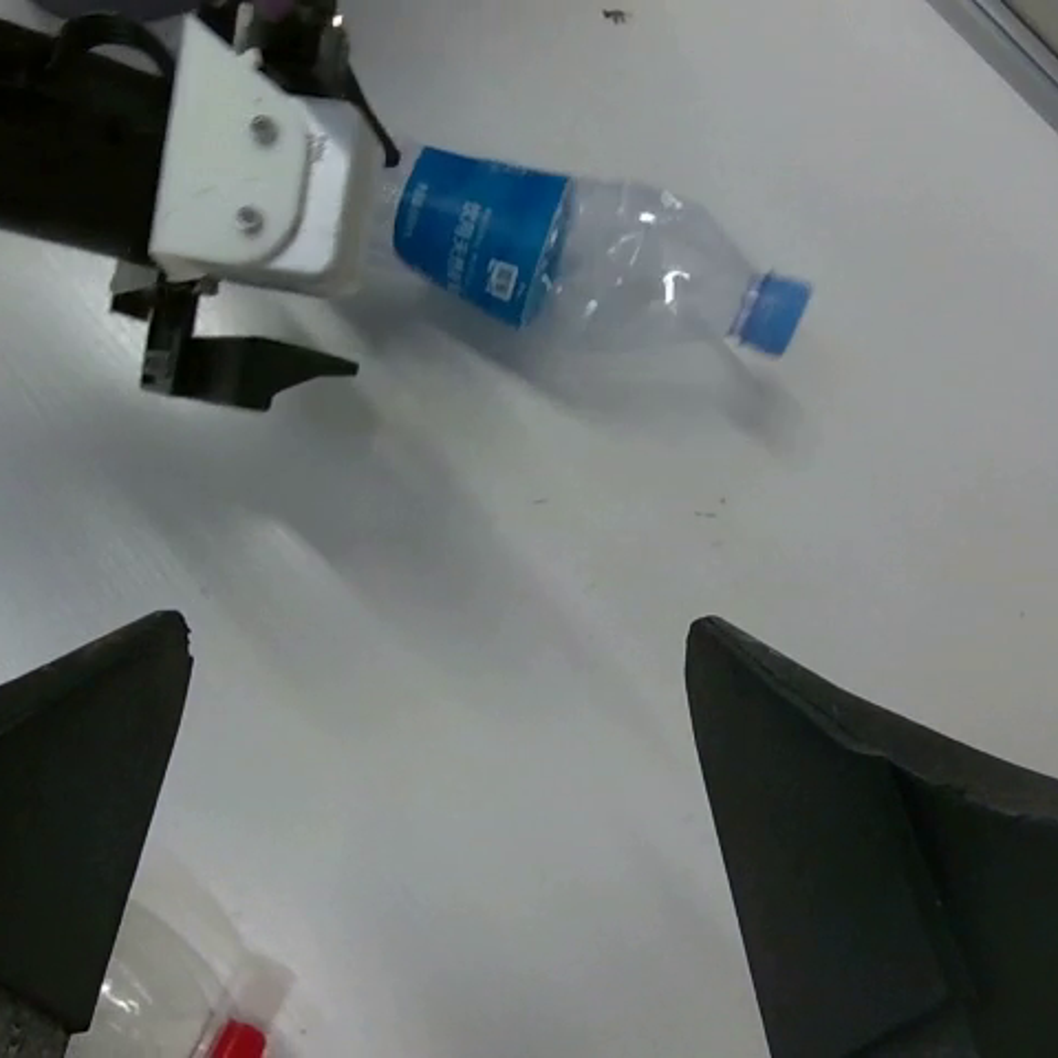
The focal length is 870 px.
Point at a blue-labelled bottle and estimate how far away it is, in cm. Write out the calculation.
Location: (571, 258)
Edges: (578, 344), (606, 181)
Span in the image = sqrt((606 - 578)^2 + (344 - 181)^2) = 165 px
Actual span ≈ 7.6 cm
Depth = focal length * actual span / span in the image = 870 * 7.6 / 165 = 40.1 cm
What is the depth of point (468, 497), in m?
0.408
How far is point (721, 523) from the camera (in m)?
0.413
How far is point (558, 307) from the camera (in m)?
0.387
